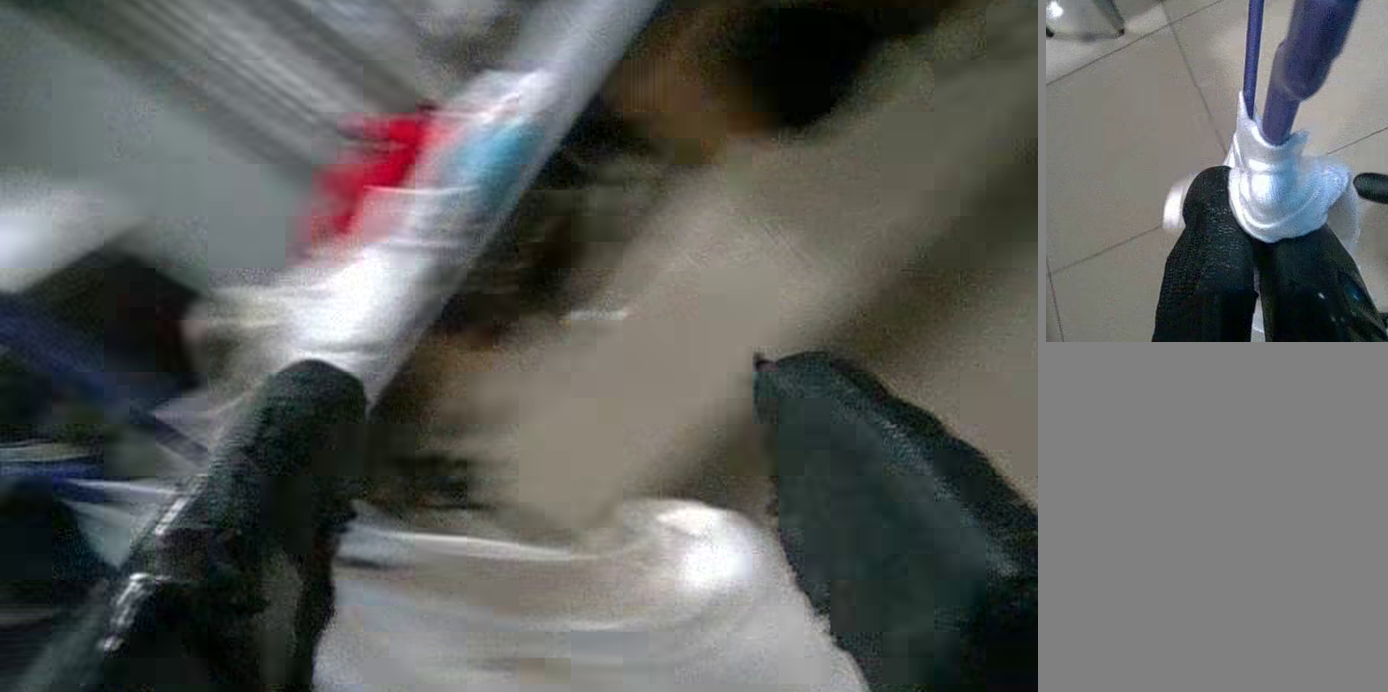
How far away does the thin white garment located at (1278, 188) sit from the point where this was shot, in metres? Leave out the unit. 0.066
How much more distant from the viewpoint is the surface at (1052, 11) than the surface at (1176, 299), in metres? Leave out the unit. 1.059
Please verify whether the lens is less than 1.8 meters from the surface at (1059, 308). yes
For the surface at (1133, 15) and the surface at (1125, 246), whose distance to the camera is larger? surface at (1133, 15)
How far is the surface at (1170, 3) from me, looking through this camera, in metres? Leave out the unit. 1.049
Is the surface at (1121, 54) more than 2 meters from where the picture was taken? no
